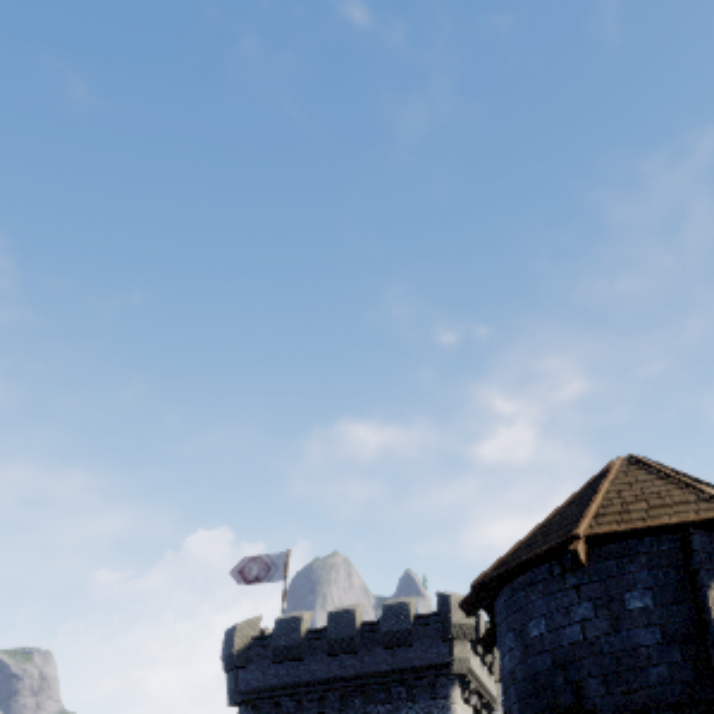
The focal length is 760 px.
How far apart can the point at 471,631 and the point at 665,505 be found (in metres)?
26.9

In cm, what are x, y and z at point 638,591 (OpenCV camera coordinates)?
(403, 348, 1066)

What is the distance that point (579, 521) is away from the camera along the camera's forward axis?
11676mm

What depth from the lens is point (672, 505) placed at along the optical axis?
452 inches

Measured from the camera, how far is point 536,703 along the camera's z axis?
11266 millimetres

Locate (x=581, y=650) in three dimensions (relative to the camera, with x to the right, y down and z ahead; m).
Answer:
(3.23, 4.27, 10.82)

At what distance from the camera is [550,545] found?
11458 mm

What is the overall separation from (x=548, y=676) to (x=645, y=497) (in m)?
3.02

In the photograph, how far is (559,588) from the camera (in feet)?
37.6

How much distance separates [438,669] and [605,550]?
1061 inches

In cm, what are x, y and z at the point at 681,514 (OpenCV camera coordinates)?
(485, 254, 1095)

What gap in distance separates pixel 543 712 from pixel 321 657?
28.2 metres

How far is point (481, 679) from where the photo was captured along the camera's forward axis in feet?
128

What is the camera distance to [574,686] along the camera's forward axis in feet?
35.2

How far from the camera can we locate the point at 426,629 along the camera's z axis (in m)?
36.6

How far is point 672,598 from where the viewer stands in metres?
10.5
